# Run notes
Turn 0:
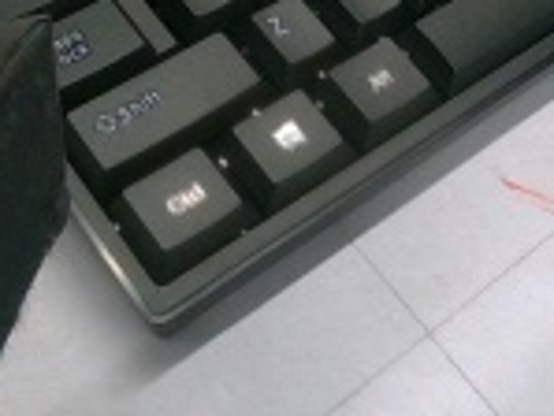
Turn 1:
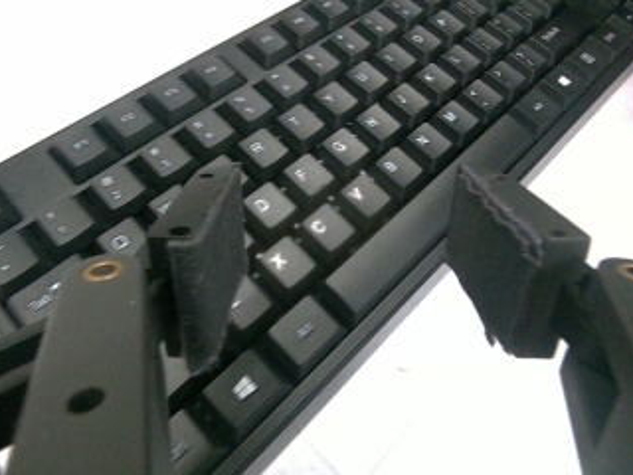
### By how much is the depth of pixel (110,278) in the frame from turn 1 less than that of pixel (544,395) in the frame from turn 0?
8.3cm

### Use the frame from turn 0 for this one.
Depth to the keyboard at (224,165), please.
15.4cm

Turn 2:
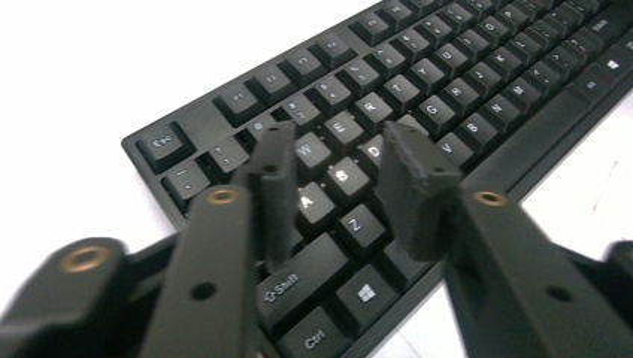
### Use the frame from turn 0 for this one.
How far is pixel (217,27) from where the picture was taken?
16.5cm

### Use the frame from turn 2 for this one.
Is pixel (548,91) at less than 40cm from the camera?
yes

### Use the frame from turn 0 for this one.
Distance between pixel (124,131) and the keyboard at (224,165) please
2.0cm

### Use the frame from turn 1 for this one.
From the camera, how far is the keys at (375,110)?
16.8cm

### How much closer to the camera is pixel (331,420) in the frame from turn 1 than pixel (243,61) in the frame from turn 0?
2.3cm

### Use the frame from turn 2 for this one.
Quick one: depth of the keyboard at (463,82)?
16.0cm

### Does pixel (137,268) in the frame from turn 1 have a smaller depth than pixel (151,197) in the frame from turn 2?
yes

